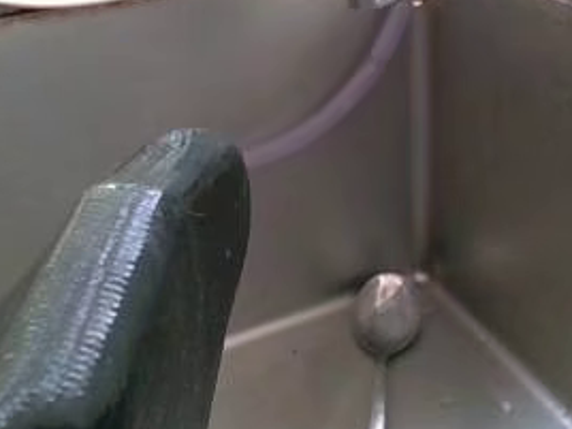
> How far is the spot at pixel (406, 131) from where the picture was taken? Write numbers in words.
Forty-nine centimetres
> Need depth of the spot at pixel (404, 231) from the camera. Write numbers in words.
Fifty-two centimetres
> If I'm looking through this camera, how far away is the spot at pixel (180, 77)? Write numbers in words.
Forty-two centimetres
